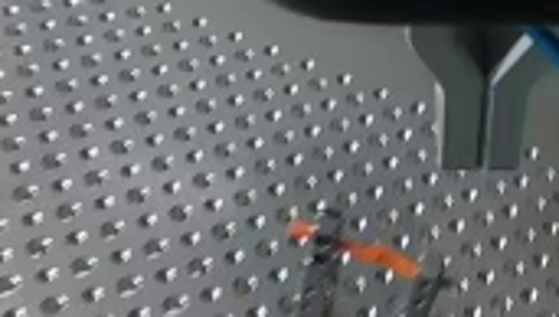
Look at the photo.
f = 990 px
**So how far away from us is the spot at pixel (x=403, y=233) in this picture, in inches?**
17.1 inches

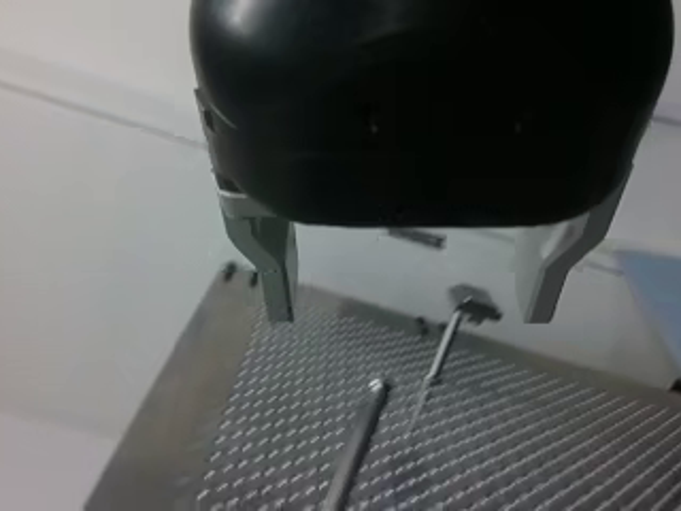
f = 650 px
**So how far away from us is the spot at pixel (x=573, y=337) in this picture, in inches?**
51.1 inches

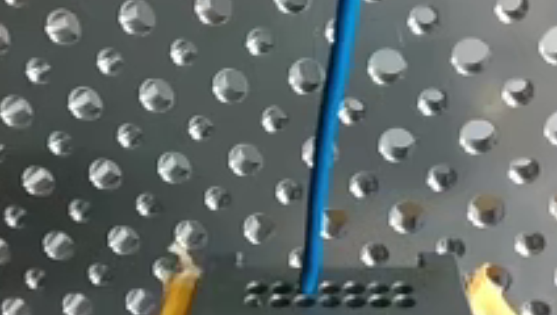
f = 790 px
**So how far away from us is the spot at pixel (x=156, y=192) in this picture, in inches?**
8.5 inches

